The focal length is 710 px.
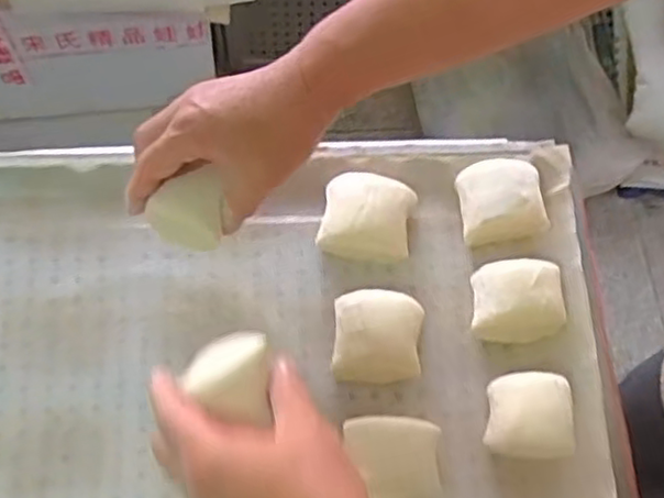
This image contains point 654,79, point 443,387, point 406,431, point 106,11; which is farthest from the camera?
point 654,79

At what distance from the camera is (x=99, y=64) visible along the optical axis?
1.173 m

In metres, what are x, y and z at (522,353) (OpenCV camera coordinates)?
(0.147, 0.081, 0.538)

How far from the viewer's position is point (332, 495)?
31.8 centimetres

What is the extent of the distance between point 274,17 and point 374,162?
3.052ft

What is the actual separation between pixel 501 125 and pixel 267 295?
3.047ft

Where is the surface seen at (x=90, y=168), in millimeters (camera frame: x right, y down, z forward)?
(-189, -61, 575)

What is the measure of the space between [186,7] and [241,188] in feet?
1.941

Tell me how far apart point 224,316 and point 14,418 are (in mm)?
170

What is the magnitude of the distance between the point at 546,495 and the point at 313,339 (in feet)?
0.681

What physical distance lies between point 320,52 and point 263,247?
0.613ft

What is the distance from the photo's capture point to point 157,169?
0.474 metres

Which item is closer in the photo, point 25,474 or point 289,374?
point 289,374

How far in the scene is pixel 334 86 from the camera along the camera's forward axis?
1.439ft

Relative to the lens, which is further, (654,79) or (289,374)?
(654,79)

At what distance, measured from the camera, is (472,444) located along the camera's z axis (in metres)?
0.507

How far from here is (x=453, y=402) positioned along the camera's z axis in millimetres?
525

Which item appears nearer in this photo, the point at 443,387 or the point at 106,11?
the point at 443,387

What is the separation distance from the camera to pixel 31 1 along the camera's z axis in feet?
3.234

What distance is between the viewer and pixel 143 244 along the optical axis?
0.566m

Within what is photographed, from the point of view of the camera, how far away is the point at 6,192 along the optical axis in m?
0.571

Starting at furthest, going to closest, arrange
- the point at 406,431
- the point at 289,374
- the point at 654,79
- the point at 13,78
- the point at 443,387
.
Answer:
the point at 654,79, the point at 13,78, the point at 443,387, the point at 406,431, the point at 289,374

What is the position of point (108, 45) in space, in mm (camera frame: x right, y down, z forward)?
(-338, -302, 1135)
